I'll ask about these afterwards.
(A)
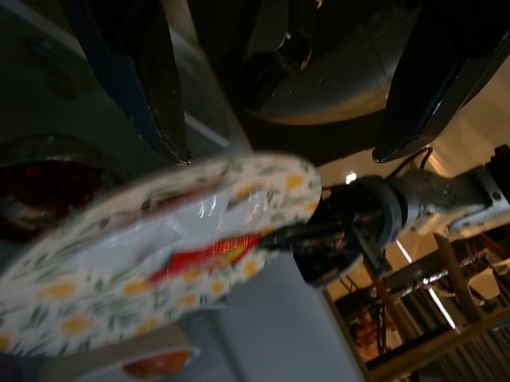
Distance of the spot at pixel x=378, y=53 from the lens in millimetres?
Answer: 328 mm
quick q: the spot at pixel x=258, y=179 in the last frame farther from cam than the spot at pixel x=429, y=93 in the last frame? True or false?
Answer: True
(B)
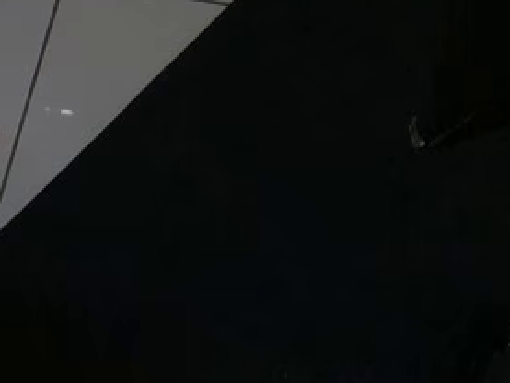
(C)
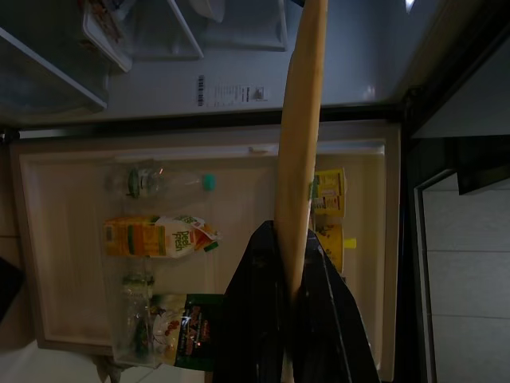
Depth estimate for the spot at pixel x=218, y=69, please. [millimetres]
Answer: 646 mm
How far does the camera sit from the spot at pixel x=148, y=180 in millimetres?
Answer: 590 mm
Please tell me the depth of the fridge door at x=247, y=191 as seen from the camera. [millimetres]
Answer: 600 mm
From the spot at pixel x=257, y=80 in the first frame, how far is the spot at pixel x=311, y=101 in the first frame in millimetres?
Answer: 125 mm
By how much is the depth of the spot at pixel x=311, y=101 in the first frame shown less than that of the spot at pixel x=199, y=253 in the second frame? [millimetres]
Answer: 200 mm
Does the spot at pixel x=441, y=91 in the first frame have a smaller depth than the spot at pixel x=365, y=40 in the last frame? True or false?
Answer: True
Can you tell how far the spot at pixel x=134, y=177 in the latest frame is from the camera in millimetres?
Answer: 583 mm
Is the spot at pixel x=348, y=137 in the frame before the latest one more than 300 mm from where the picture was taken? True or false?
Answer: True
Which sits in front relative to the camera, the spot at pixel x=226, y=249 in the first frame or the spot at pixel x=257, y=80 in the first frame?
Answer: The spot at pixel x=226, y=249 in the first frame
